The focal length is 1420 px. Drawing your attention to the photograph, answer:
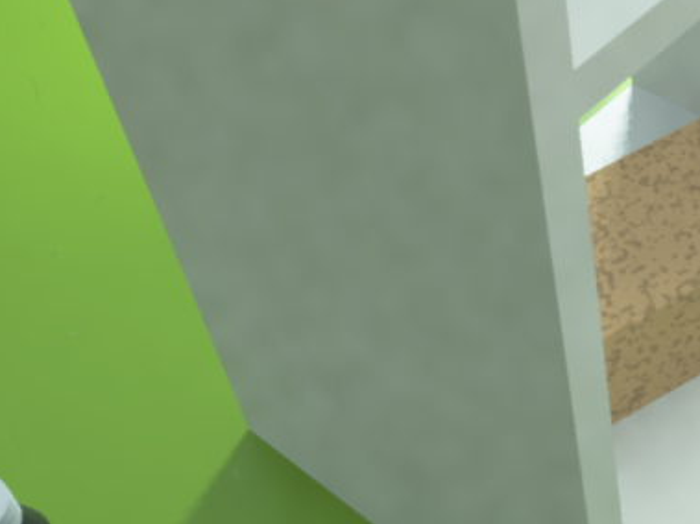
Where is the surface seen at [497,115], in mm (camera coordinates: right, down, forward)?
(36, -36, 350)

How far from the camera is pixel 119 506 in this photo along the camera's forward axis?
0.68m

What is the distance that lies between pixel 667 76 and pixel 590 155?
2.47 inches

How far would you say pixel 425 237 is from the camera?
0.42m

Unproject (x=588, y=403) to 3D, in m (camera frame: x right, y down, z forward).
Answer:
(0.072, 0.043, 0.424)

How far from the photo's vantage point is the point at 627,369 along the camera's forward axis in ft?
2.01

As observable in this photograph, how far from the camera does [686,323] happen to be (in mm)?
612

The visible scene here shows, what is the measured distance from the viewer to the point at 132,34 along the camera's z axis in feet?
1.63

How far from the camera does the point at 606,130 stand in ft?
2.53

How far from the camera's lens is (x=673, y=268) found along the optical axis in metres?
0.61

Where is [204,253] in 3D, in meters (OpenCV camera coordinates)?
(-0.058, -0.003, 0.583)

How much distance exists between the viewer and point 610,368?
0.61 metres

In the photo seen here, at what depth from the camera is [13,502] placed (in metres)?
0.57
